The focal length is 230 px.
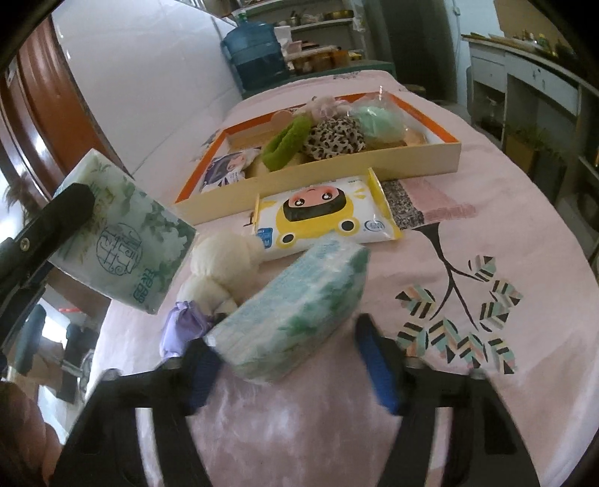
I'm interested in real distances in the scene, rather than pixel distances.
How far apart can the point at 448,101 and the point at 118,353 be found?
2779 millimetres

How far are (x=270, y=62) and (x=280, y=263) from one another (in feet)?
4.001

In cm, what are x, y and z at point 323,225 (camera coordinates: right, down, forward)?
(2.0, -2.2, 16.5)

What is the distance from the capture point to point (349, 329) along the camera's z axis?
12.5 cm

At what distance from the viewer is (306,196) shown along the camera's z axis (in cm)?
19.2

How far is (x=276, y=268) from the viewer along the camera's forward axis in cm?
16.7

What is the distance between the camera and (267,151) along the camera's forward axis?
249 mm

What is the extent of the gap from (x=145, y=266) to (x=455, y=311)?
16.6cm

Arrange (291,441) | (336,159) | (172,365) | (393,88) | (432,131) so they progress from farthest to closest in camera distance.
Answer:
(393,88)
(432,131)
(336,159)
(291,441)
(172,365)

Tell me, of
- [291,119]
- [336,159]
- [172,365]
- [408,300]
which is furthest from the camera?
[291,119]

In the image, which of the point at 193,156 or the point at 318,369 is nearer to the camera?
the point at 318,369

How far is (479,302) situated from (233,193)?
0.217m

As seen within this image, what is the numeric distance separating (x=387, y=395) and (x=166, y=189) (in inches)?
17.08

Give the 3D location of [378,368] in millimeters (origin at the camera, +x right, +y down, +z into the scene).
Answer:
(33, 44, 80)

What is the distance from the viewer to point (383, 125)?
201 millimetres

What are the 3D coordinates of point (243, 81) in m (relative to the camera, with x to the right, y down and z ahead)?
(-0.272, -0.917, 0.934)

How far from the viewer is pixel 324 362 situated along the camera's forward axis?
0.118 metres

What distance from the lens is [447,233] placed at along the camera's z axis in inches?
5.71

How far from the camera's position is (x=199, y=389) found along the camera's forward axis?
0.073 m

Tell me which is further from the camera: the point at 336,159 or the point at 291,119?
the point at 291,119

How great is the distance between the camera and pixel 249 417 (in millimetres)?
105

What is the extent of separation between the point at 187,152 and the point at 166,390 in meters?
0.520

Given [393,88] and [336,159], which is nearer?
[336,159]
